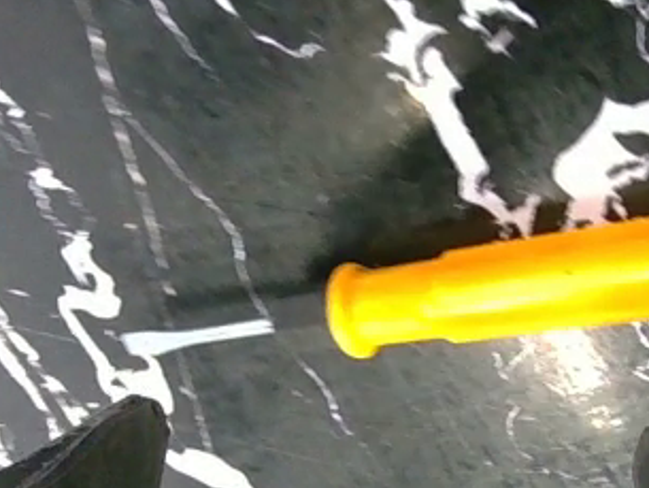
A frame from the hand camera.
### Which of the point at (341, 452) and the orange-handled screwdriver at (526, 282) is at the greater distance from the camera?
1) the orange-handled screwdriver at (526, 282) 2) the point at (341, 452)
2

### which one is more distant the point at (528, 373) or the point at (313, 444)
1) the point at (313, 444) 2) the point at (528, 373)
1

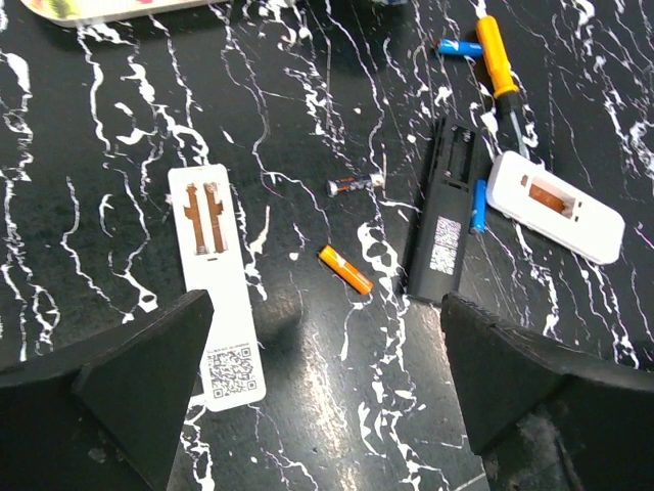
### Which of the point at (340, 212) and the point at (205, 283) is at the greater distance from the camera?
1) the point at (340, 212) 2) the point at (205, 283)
1

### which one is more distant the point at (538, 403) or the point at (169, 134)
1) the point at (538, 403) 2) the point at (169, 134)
2

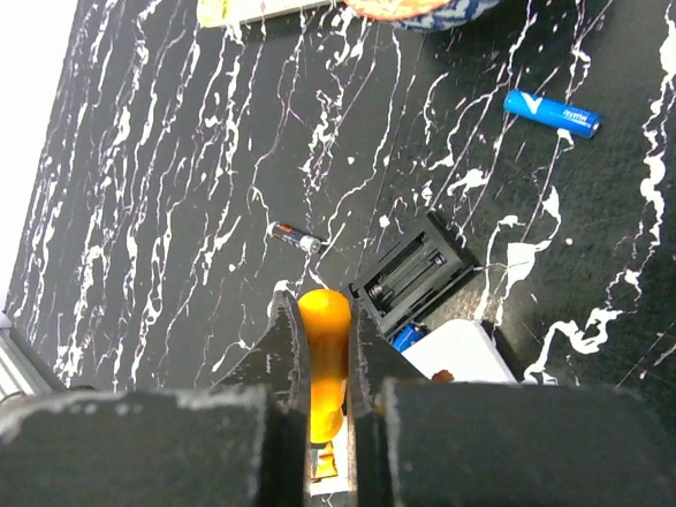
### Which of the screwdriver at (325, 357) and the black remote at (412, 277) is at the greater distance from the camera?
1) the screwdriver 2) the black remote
2

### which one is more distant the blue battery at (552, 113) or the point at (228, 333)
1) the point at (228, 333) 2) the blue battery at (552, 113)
1

